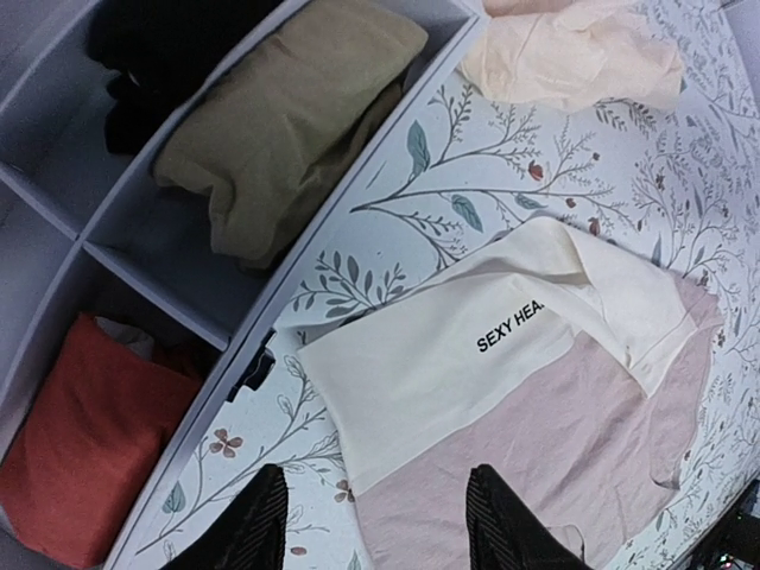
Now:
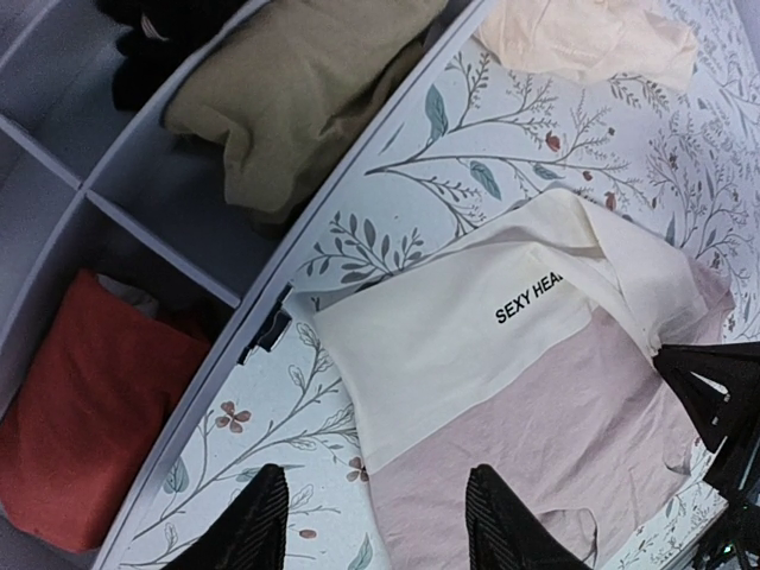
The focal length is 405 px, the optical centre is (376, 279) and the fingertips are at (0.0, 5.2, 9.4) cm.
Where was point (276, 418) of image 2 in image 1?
[266, 444]
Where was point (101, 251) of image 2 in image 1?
[98, 293]
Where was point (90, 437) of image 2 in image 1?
[93, 464]
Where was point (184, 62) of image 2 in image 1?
[169, 116]
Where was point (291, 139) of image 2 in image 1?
[271, 191]
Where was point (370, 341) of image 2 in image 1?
[354, 372]
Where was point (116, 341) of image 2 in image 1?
[115, 379]
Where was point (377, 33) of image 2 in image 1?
[354, 81]
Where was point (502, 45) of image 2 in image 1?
[485, 77]
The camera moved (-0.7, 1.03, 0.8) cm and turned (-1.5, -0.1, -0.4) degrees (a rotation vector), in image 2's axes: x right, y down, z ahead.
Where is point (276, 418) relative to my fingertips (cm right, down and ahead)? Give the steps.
In image 1: (266, 444)
Lens distortion: too large to triangulate
Depth ≈ 15.8 cm
Right of the camera ≈ -4.2 cm
Down from the camera ≈ 5.8 cm
Offset = (right, down, depth) - fingertips = (-4.2, 5.8, 15.8) - (0.0, 5.2, 9.4) = (-4.2, 0.6, 6.4) cm
Would the fingertips close on that exact spot? no
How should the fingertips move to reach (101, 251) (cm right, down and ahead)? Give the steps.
In image 1: (98, 293)
Lens distortion: too large to triangulate
Depth ≈ 12.4 cm
Right of the camera ≈ -10.0 cm
Down from the camera ≈ -1.0 cm
Offset = (right, down, depth) - fingertips = (-10.0, -1.0, 12.4) - (0.0, 5.2, 9.4) = (-10.0, -6.2, 3.0) cm
Would the fingertips close on that exact spot? no
